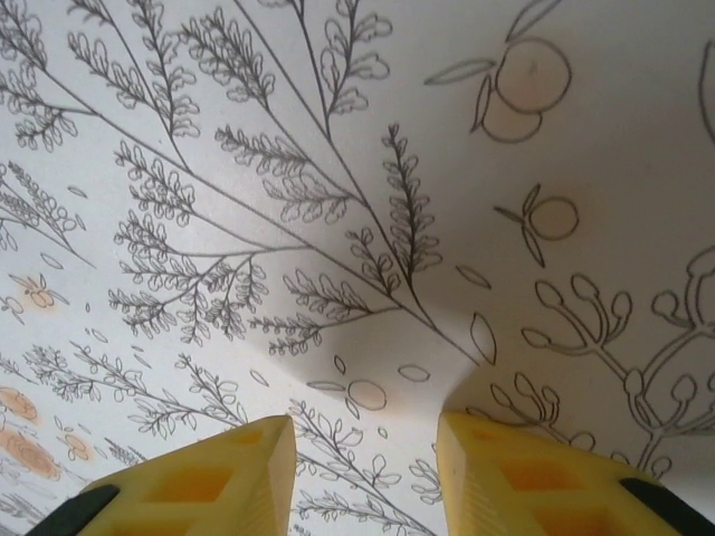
Depth check: which is nearer the camera, the spot at pixel (x=578, y=287) or the spot at pixel (x=102, y=396)? -> spot at pixel (x=578, y=287)
From the camera's point of view, is the spot at pixel (x=560, y=279) or the spot at pixel (x=89, y=467) farther away? -> spot at pixel (x=89, y=467)
What is the depth value of the spot at pixel (x=545, y=143), in cm? Digits only. -> 6.0
Is it more than 15 cm from the camera to the spot at pixel (x=28, y=221)? Write 1 for yes and 0 for no. -> 0
Distance from camera to the spot at pixel (x=535, y=433): does it exceed 6 cm? Write 1 for yes and 0 for no. -> 1
